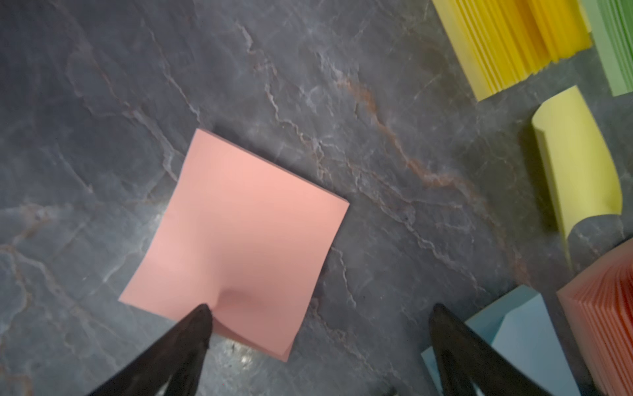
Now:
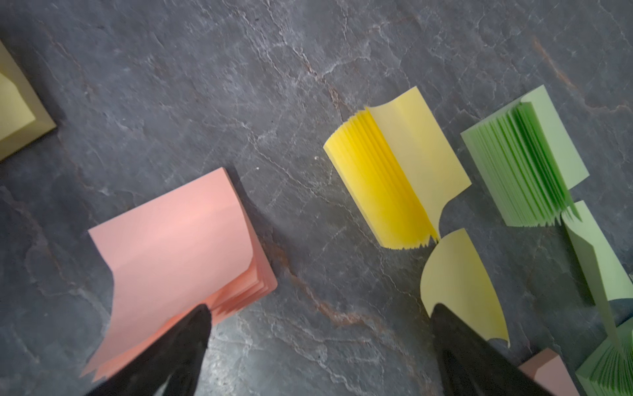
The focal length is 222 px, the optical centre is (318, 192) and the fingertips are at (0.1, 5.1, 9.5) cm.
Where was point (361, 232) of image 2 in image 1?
[457, 83]
